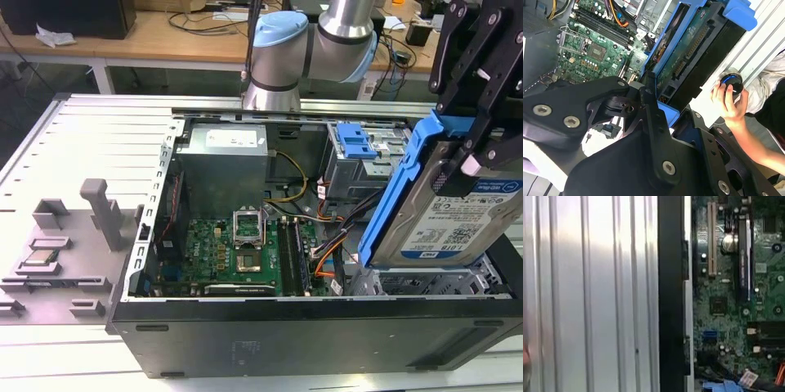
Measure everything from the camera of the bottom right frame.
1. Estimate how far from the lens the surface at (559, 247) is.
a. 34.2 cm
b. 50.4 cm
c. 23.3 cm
b
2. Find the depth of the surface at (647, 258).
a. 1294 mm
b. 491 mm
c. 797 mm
b
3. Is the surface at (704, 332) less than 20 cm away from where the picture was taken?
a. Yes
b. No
b
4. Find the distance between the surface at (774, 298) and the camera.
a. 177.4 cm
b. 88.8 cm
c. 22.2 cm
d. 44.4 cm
d
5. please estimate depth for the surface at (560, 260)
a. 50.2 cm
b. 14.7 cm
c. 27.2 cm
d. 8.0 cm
a
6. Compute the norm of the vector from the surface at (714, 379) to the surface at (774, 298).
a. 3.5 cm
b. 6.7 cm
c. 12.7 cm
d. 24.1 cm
c
